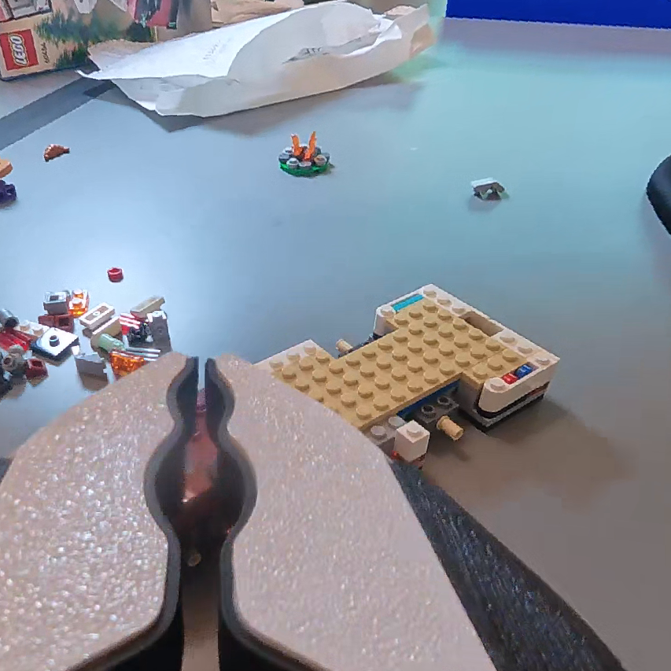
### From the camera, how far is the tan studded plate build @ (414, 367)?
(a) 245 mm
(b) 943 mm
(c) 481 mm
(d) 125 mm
(a) 245 mm

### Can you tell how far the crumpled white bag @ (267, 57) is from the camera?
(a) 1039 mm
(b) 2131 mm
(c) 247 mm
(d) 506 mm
(d) 506 mm

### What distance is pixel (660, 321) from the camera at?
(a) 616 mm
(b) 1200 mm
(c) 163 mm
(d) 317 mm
(d) 317 mm

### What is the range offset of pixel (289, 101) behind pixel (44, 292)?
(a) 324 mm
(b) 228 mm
(b) 228 mm

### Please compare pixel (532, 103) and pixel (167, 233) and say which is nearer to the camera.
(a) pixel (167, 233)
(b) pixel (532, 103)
(a) pixel (167, 233)

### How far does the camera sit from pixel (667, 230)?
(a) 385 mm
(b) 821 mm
(a) 385 mm

